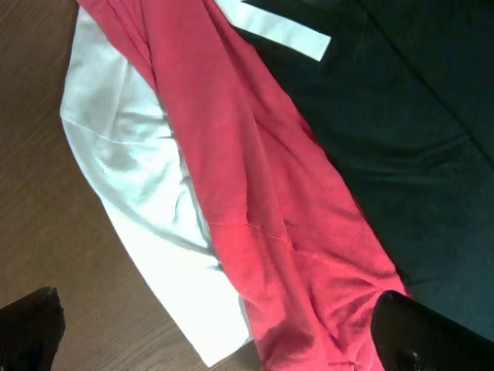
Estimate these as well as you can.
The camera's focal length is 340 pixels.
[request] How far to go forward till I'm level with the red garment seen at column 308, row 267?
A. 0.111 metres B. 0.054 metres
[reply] A.
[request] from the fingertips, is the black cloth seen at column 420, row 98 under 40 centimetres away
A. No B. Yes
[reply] B.
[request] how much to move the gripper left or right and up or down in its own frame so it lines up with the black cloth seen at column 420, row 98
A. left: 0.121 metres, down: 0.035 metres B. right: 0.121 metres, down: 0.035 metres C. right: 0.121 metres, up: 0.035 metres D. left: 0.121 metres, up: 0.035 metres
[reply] C.
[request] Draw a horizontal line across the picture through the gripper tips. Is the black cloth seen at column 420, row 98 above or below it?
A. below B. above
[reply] B.
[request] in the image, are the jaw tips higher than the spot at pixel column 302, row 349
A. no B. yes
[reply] B.
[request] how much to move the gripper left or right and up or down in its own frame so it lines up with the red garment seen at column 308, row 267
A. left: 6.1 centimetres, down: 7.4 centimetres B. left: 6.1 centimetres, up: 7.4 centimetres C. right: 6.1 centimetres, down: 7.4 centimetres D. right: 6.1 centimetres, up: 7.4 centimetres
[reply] C.
